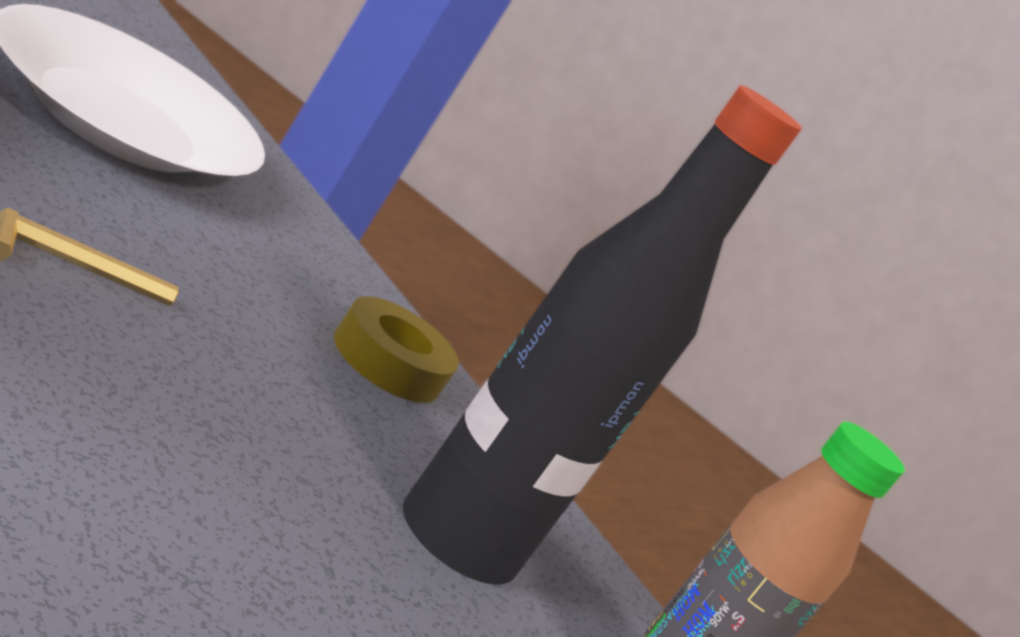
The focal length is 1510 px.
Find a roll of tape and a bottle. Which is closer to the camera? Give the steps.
Roll of tape: at (395, 349), depth ≈ 74.7 cm
Bottle: at (591, 356), depth ≈ 60.4 cm
Comparison: 60.4 < 74.7
Closer to the camera: bottle
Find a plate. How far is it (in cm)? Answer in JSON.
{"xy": [127, 95], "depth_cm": 86.6}
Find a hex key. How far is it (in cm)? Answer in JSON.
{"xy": [80, 256], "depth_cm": 67.1}
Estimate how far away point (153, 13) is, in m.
1.03
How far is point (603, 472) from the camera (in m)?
3.06
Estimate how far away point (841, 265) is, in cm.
352.6
